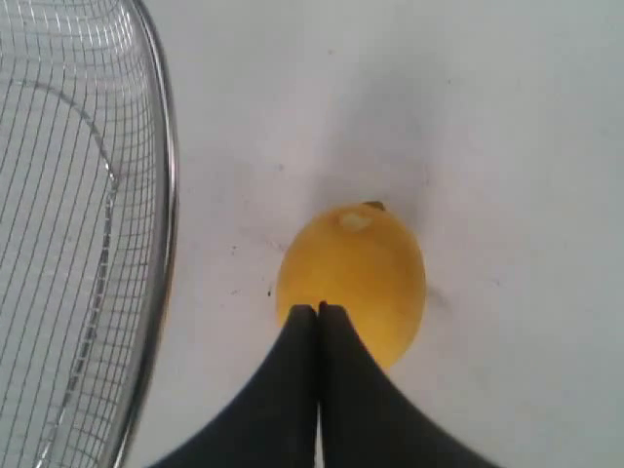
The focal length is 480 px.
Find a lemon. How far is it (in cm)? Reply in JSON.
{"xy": [355, 268], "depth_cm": 16.0}
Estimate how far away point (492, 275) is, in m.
0.215
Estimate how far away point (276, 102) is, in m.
0.238
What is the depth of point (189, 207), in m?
0.223
